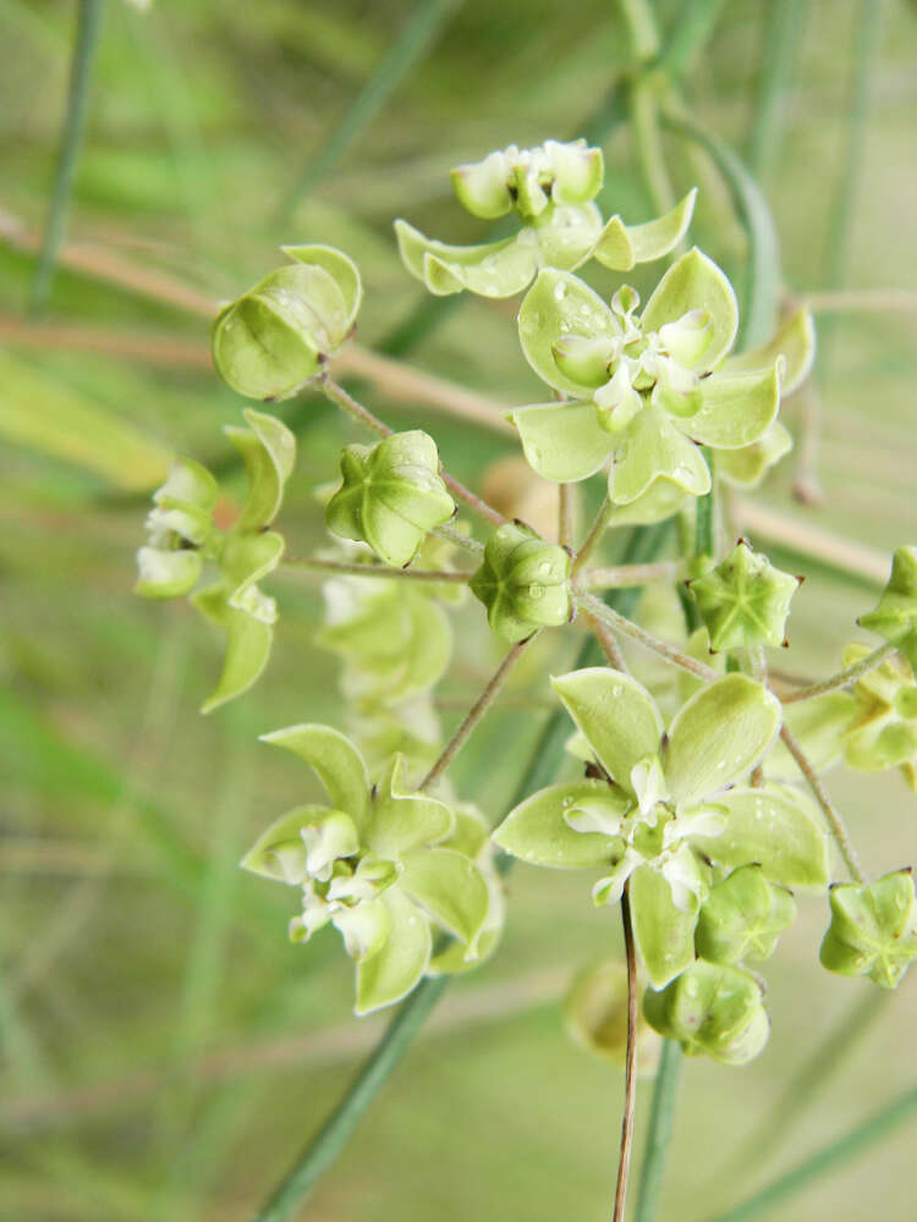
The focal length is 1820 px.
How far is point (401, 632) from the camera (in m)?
0.096
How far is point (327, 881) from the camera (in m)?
0.083
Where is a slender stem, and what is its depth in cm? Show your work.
Pixel: (386, 433)
Edge pixels: (316, 379), (501, 523)
Apparent size = √((501 - 316)² + (523 - 379)²) = 234 px
True size ≈ 1.0 cm
Distance = focal length × true size / apparent size = 1820 × 1.0 / 234 = 7.8 cm
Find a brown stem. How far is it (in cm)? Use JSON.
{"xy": [825, 807], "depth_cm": 7.8}
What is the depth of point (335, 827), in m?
0.083
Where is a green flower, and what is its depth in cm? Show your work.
Pixel: (668, 805)
Edge pixels: (521, 803), (824, 835)
Apparent size = √((824 - 521)² + (835 - 803)²) = 305 px
True size ≈ 1.3 cm
Distance = focal length × true size / apparent size = 1820 × 1.3 / 305 = 7.8 cm
